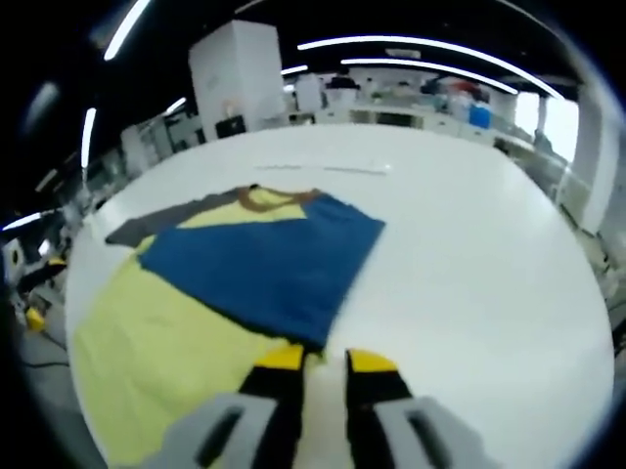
What's the depth to point 188,112?
a) 73.3 cm
b) 124.5 cm
c) 359.6 cm
d) 211.6 cm
d) 211.6 cm
The blue sleeve near 264,264 is how far from the camera?
a) 9.0 cm
b) 18.9 cm
b) 18.9 cm
Point 435,257 — depth?
a) 17.6 cm
b) 26.6 cm
a) 17.6 cm
Point 473,174: less than 17 cm from camera?
a) Yes
b) No
b) No
Calculate the distance from point 188,112 to the blue sleeve near 264,264.
a) 350.6 cm
b) 704.3 cm
a) 350.6 cm
Camera-to-point 406,230 range?
a) 31.5 cm
b) 21.1 cm
b) 21.1 cm
